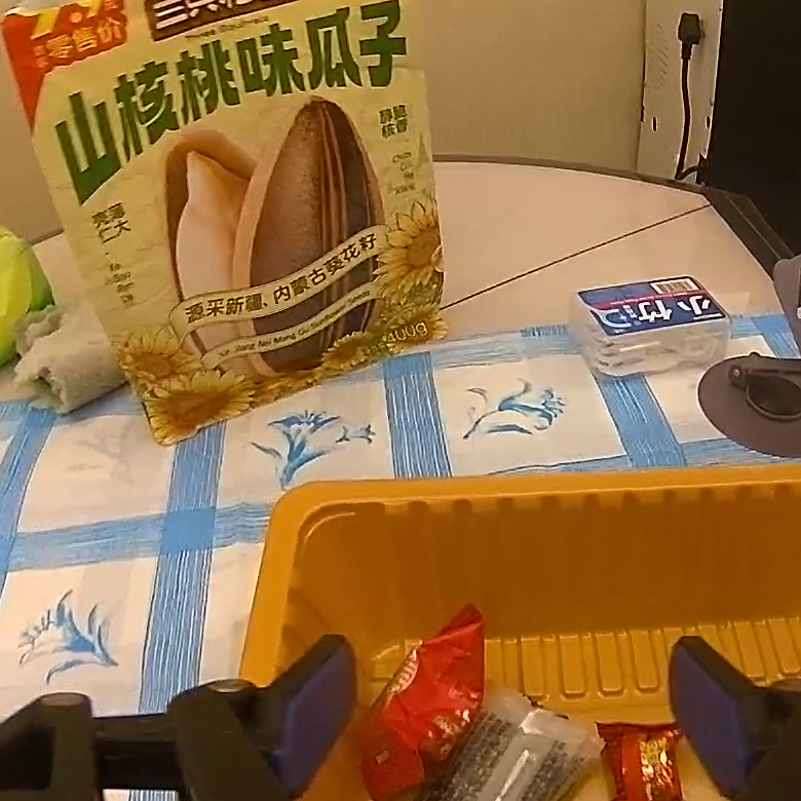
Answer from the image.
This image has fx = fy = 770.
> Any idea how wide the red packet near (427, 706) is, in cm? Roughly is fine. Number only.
3
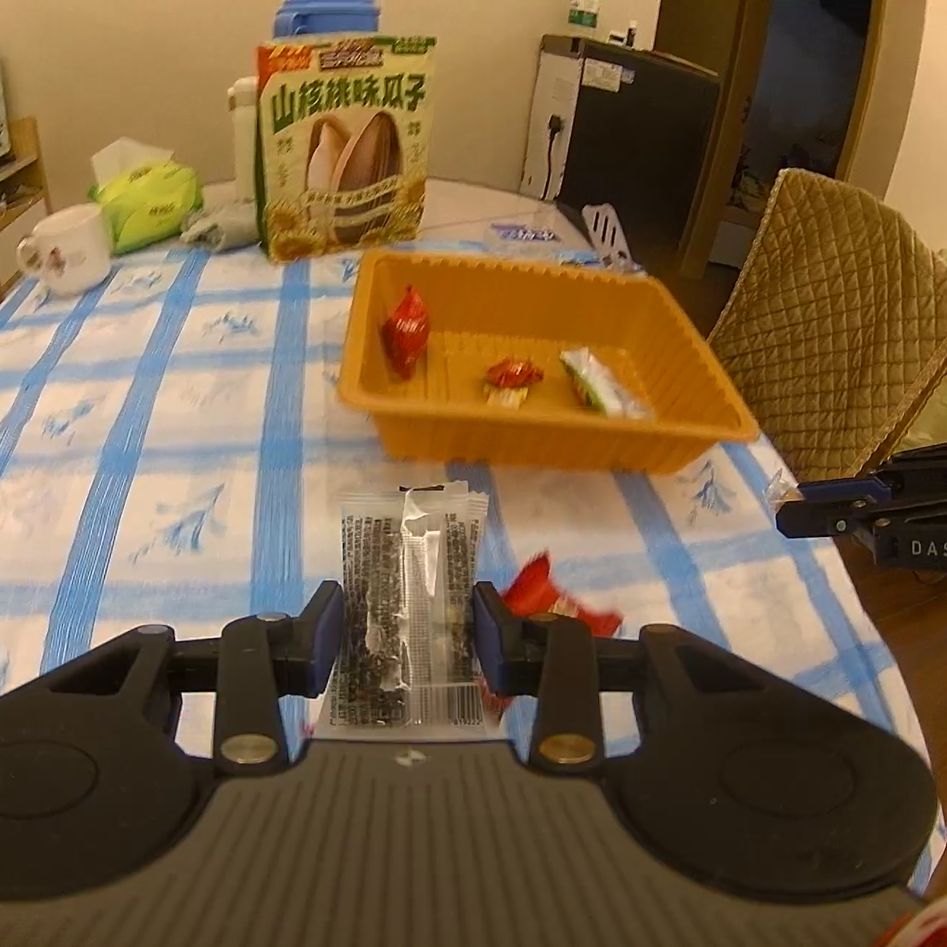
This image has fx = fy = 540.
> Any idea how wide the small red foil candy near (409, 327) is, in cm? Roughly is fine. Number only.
4
